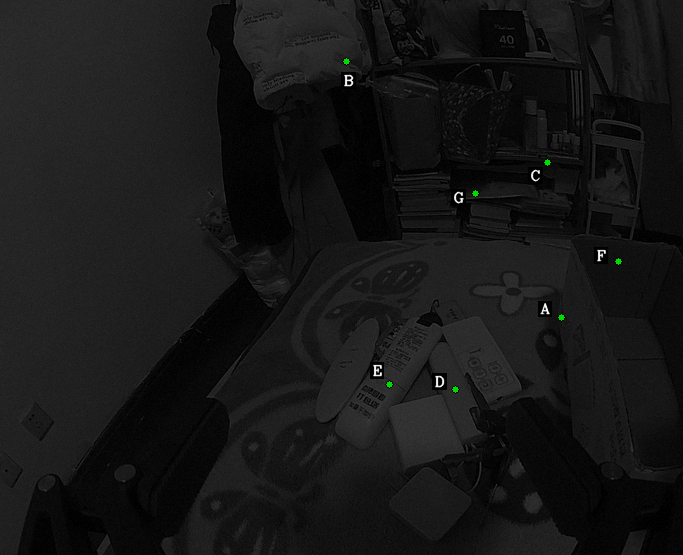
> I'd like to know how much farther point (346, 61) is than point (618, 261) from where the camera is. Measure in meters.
0.437 m
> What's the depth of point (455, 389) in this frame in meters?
0.278 m
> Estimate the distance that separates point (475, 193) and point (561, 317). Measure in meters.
0.843 m
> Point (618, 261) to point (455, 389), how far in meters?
0.230 m
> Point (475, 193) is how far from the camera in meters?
1.054 m
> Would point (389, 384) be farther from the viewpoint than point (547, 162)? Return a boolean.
false
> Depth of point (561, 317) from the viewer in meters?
0.312 m
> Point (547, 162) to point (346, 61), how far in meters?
0.737 m
